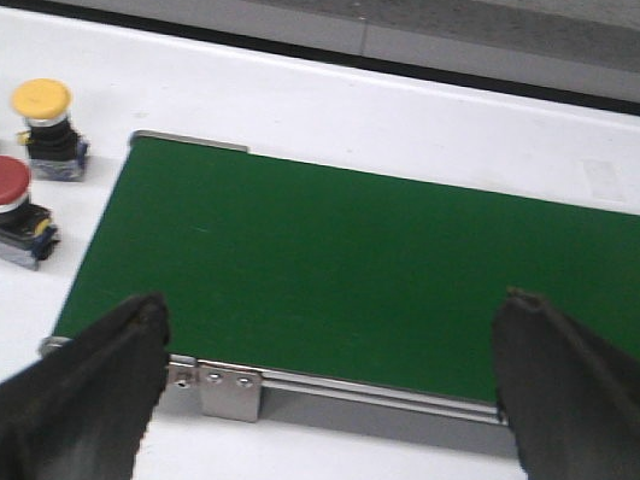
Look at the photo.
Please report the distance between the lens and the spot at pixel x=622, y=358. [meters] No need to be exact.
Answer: 0.09 meters
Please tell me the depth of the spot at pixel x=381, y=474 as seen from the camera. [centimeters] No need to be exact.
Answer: 36 centimeters
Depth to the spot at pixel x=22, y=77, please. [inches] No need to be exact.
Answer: 20 inches
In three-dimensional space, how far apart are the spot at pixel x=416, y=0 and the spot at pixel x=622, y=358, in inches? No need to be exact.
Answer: 19 inches
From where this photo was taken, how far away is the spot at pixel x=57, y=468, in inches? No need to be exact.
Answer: 3 inches
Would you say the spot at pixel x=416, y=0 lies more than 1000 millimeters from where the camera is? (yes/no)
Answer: No
